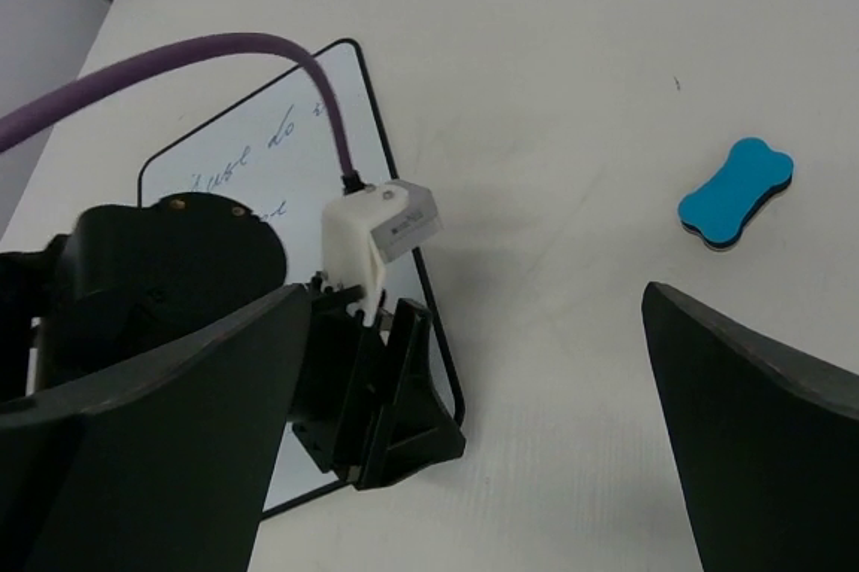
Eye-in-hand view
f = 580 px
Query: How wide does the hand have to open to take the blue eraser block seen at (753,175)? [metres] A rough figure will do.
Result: 0.04 m
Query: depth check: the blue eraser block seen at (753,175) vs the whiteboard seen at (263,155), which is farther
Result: the whiteboard
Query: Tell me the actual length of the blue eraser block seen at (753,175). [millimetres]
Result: 72 mm
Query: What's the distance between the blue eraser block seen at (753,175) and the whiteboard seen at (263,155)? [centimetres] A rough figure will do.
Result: 45 cm
